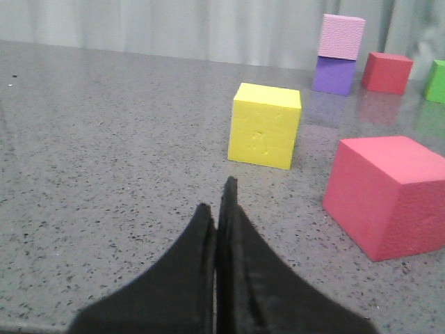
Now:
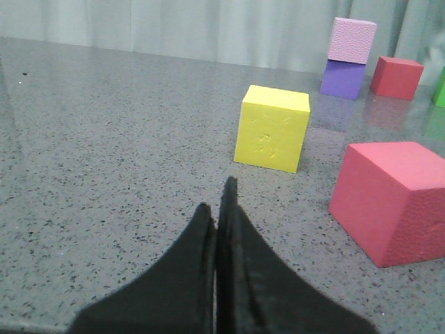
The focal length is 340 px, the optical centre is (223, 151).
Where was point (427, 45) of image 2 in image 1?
[416, 40]
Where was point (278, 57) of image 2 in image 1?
[269, 55]
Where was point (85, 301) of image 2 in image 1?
[82, 301]
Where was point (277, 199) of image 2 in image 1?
[271, 196]
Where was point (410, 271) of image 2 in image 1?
[404, 264]
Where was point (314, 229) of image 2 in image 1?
[308, 225]
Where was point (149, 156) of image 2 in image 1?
[143, 155]
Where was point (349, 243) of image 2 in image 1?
[343, 238]
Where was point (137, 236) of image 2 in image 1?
[132, 235]
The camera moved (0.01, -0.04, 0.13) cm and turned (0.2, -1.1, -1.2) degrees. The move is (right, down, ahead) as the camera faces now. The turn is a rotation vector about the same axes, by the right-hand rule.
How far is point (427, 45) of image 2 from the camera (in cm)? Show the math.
Match in image 1: (416, 40)
Lens distortion: small
Without the rotation = (416, 40) rotated by (-0.2, 1.1, 1.2) degrees = (427, 44)
Disparity in y = 44 - 45 = -1 px, too small to triangulate
Estimated depth ≈ 71.9 cm
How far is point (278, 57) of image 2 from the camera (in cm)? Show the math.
Match in image 1: (269, 55)
Lens distortion: small
Without the rotation = (269, 55) rotated by (-0.2, 1.1, 1.2) degrees = (278, 57)
Disparity in x = 278 - 278 = 0 px, too small to triangulate
Estimated depth ≈ 72.9 cm
